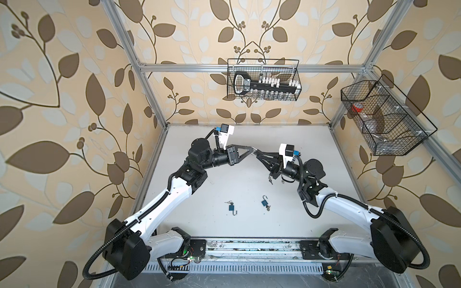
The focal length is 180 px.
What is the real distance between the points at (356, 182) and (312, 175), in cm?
62.0
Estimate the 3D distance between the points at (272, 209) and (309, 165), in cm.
38.1
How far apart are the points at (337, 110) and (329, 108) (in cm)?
5.2
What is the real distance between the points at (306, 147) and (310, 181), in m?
0.548
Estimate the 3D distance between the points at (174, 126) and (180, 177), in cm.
77.1
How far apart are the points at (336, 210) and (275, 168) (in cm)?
23.0
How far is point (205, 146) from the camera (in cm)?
54.4
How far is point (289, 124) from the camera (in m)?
1.259
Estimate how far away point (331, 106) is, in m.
1.142
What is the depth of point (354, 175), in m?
1.038
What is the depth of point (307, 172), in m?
0.580
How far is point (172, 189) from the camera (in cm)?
51.1
